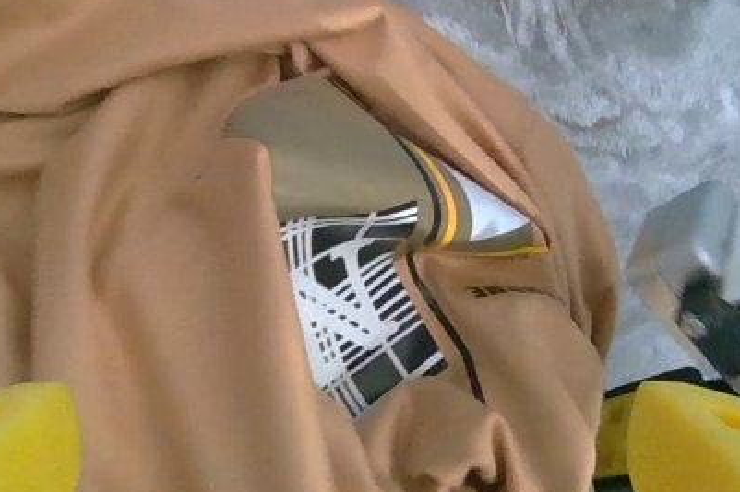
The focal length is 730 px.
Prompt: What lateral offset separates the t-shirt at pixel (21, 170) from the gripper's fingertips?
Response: 9.7 cm left, approximately.

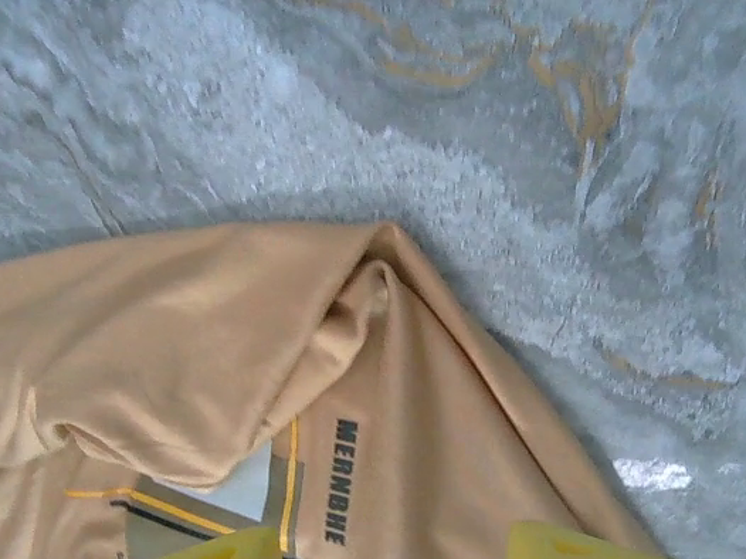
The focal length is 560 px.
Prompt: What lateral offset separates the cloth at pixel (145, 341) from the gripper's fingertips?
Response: 9.0 cm left, approximately.

